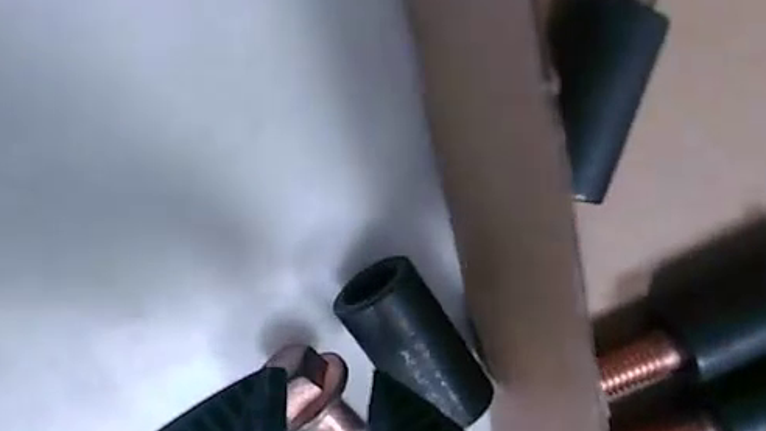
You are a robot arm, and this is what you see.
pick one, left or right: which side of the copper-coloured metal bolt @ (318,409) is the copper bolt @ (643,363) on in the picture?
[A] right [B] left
A
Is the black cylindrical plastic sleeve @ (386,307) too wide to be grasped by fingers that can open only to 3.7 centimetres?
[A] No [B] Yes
A
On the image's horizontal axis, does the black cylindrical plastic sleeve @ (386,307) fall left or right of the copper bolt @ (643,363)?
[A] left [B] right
A
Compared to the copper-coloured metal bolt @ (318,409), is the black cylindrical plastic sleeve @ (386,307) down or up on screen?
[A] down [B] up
B
